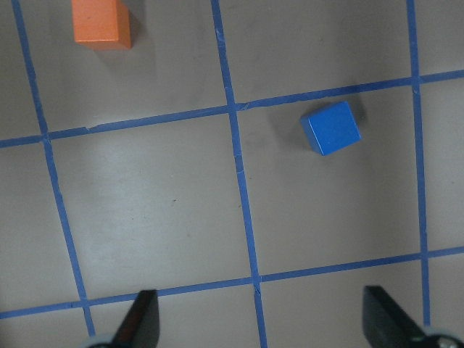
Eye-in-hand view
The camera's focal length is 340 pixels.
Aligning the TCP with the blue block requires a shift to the right.
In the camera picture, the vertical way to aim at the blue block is up.
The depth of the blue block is 15.3 inches.
